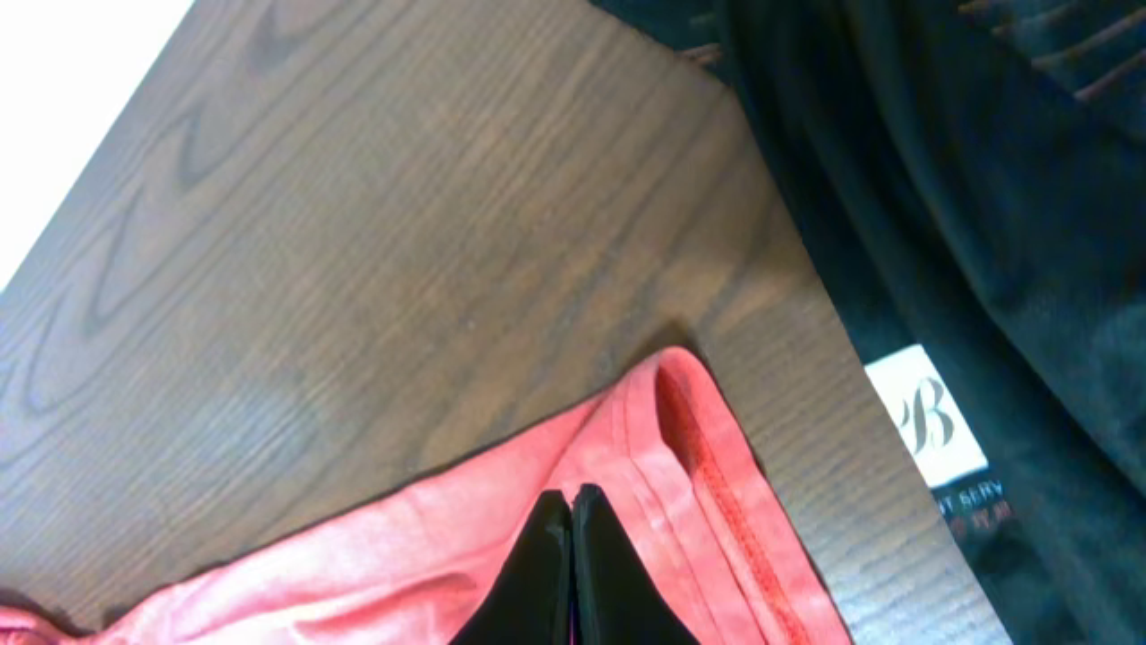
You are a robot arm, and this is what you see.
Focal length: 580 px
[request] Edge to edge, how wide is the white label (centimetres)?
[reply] 1.6 cm
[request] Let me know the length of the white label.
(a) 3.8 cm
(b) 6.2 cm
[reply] (a) 3.8 cm
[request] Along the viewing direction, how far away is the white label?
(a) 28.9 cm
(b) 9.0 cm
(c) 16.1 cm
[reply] (c) 16.1 cm
